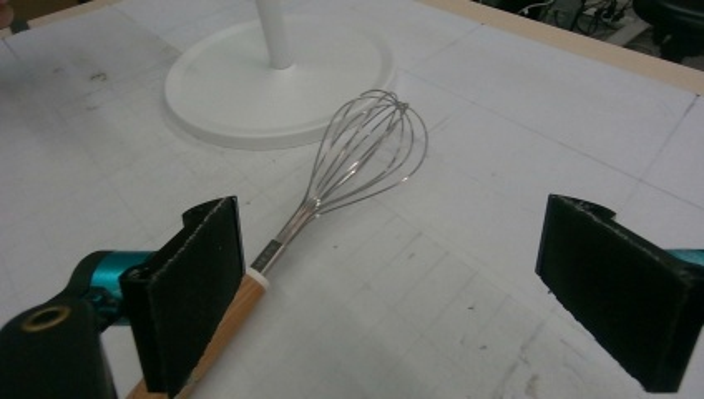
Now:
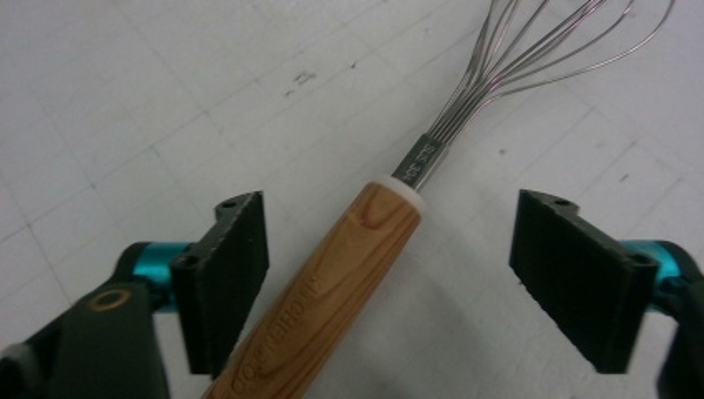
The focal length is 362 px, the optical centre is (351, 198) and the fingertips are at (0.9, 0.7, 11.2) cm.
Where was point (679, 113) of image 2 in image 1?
[450, 212]
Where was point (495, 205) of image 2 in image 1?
[326, 280]
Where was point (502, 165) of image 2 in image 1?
[334, 255]
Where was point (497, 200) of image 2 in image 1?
[328, 277]
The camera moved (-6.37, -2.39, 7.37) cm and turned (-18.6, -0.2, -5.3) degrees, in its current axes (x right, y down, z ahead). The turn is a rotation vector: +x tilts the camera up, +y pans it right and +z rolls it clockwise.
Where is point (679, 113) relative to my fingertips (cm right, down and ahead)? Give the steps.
Same point in image 1: (450, 212)
Lens distortion: small
With the camera's turn undone = (450, 212) rotated by (18.6, 0.2, 5.3) degrees = (459, 101)
Shift in x = 459 - 679 = -220 px
Pixels from centre = 459 - 351 = 108 px
Depth = (focal length * move right - pixels from centre * move ahead) / shift = (362 * (-6.37) - 108 * 7.37) / (-220) = (-2305.94 - 795.96) / (-220) = -3101.9 / (-220) = 14.1 cm
Right of the camera = (x - centre x) * depth / focal length = (679 - 351) * 14.1 / 362 = 12.8 cm
Down from the camera = (y - centre y) * depth / focal length = (113 - 198) * 14.1 / 362 = -3.3 cm
Offset = (right, down, depth) - fingertips = (12.8, -3.3, 14.1) - (0.9, 0.7, 11.2) = (11.9, -4.0, 2.9) cm
If I closed now, would that point be between the fingertips? no
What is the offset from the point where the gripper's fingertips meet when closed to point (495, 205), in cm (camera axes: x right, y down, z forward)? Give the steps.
Same point in image 1: (326, 280)
Lens distortion: small
With the camera's turn undone = (326, 280) rotated by (18.6, 0.2, 5.3) degrees = (326, 159)
Shift in x = 326 - 495 = -169 px
Pixels from centre = 326 - 351 = -25 px
Depth = (focal length * move right - pixels from centre * move ahead) / shift = (362 * (-6.37) - (-25) * 7.37) / (-169) = (-2305.94 - (-184.25)) / (-169) = -2121.69 / (-169) = 12.6 cm
Right of the camera = (x - centre x) * depth / focal length = (495 - 351) * 12.6 / 362 = 5.0 cm
Down from the camera = (y - centre y) * depth / focal length = (205 - 198) * 12.6 / 362 = 0.2 cm
Offset = (right, down, depth) - fingertips = (5.0, 0.2, 12.6) - (0.9, 0.7, 11.2) = (4.1, -0.5, 1.4) cm
If I closed now, would that point be between the fingertips? maybe
